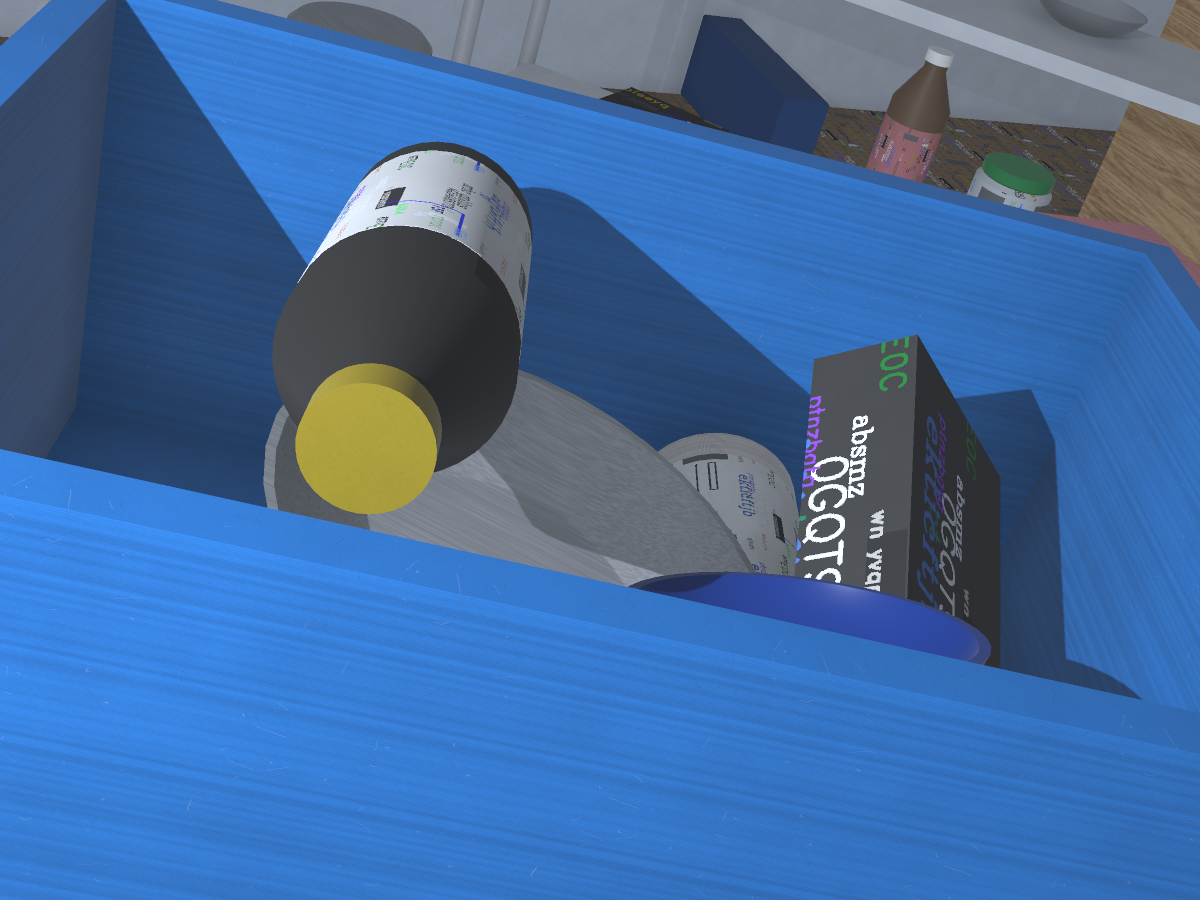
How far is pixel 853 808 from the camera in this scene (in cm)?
32.6

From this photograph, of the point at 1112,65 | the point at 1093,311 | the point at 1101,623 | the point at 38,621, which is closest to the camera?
the point at 38,621

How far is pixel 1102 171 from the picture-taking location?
2.91m

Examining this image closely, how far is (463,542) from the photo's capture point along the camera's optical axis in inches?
18.51

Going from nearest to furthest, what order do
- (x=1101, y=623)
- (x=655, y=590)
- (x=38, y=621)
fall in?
(x=38, y=621) < (x=655, y=590) < (x=1101, y=623)

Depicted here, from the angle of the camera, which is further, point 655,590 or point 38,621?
point 655,590

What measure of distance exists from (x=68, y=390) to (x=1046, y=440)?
0.38 metres

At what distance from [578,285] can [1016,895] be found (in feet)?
1.00

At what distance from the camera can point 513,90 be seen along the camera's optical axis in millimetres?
541

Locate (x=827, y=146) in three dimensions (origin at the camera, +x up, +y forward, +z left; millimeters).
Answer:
(745, 3845, -558)

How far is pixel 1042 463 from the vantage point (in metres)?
0.62

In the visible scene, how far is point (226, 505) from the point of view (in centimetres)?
30.2

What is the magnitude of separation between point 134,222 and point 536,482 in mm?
186

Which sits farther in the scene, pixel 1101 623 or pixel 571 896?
pixel 1101 623

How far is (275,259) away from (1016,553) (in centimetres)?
31.0

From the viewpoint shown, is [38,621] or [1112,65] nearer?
[38,621]

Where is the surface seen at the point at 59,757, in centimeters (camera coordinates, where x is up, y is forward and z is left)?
(-6.3, 32.1, 11.1)

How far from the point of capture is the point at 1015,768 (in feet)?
1.05

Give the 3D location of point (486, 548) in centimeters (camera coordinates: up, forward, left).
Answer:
(-3.0, 47.4, 3.4)

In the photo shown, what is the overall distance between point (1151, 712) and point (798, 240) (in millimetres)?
280

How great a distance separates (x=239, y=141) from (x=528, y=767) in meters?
0.31

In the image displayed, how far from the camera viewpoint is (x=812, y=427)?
0.50 meters

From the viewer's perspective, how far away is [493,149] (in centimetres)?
55.2
